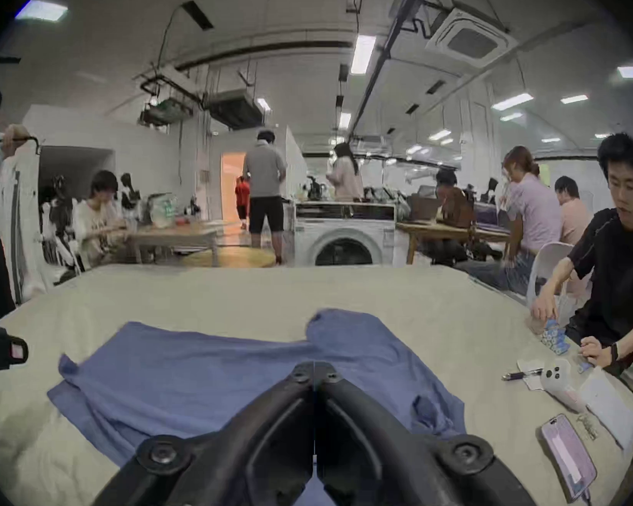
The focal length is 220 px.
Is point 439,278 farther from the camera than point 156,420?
yes

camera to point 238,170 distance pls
586.9 cm

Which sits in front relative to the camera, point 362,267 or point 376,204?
point 362,267

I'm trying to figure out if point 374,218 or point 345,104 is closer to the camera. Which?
point 374,218

